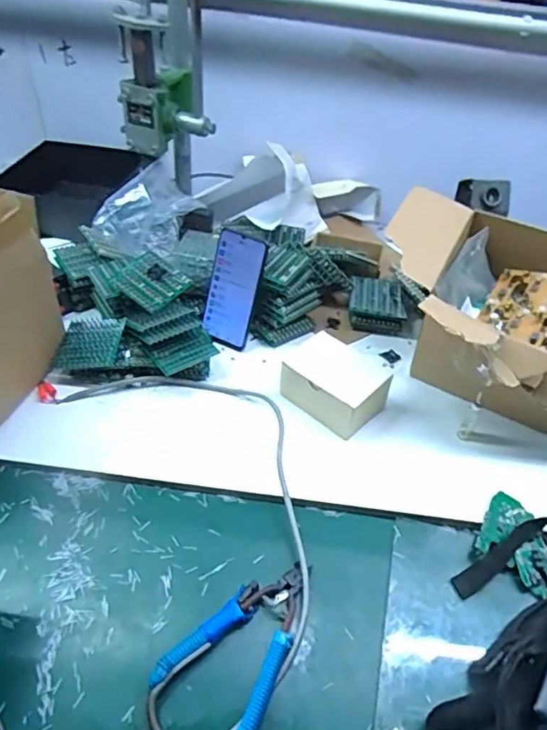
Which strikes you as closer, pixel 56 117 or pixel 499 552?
pixel 499 552

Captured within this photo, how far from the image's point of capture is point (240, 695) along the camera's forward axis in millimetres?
531

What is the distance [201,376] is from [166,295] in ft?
0.40

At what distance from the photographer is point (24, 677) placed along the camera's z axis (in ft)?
1.70

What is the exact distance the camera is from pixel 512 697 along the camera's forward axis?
0.51 metres

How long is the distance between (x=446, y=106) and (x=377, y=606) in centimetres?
93.3

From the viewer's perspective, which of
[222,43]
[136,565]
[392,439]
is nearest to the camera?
[136,565]

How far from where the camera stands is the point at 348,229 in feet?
3.75

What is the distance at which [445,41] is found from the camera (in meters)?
0.99

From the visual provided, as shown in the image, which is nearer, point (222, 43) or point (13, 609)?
point (13, 609)

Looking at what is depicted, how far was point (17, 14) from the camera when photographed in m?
0.93

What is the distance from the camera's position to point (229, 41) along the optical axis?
94.2 centimetres

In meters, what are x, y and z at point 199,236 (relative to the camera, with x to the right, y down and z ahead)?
(-0.110, -0.192, 0.865)

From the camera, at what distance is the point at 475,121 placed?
1.11 meters

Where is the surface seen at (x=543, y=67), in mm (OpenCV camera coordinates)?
(491, -535, 1019)

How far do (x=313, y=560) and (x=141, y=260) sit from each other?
18.58 inches

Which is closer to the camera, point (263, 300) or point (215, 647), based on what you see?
point (215, 647)

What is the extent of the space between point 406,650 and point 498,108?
0.99 metres

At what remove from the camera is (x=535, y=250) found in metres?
0.78

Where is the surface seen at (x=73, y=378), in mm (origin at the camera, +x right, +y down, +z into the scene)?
(-264, 20, 761)

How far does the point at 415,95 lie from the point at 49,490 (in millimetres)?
941

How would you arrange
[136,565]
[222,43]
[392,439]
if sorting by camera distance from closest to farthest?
[136,565], [392,439], [222,43]

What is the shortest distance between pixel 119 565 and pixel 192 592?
0.08 meters
